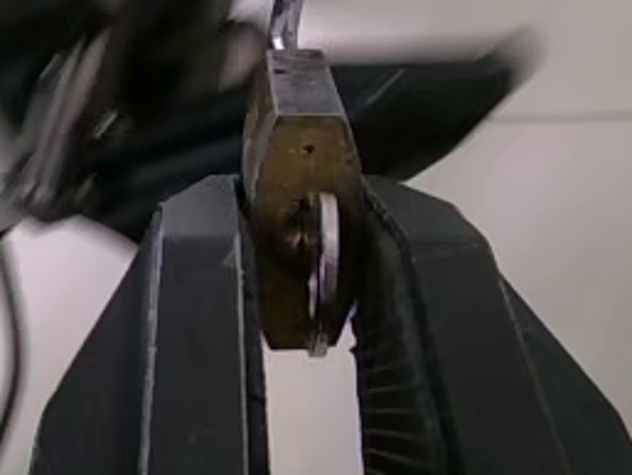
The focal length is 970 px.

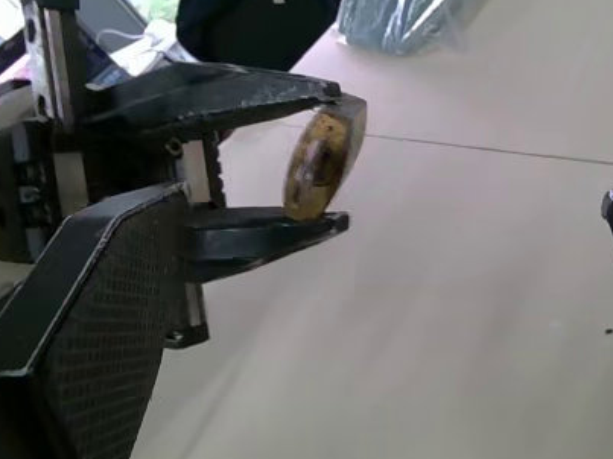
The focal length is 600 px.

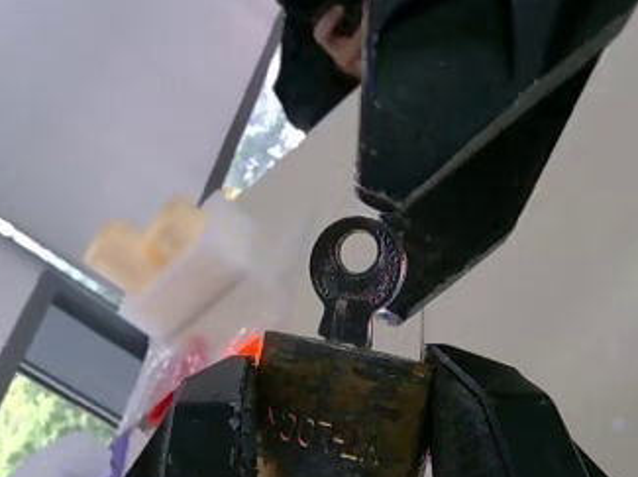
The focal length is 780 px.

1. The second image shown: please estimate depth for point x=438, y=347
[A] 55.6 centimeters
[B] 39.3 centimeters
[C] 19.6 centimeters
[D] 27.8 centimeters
[D] 27.8 centimeters
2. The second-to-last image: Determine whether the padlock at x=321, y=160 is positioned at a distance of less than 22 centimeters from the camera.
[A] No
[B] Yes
[B] Yes
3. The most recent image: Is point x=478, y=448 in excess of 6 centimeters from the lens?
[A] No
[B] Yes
[B] Yes
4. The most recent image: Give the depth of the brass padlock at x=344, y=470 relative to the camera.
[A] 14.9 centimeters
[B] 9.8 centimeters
[B] 9.8 centimeters
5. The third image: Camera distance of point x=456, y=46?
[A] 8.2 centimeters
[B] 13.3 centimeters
[A] 8.2 centimeters
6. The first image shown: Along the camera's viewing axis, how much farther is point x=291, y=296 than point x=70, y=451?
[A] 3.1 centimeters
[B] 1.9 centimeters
[A] 3.1 centimeters
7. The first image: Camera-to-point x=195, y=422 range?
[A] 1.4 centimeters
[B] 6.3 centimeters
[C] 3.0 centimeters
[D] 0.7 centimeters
[B] 6.3 centimeters
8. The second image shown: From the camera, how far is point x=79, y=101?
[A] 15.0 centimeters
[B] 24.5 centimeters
[A] 15.0 centimeters
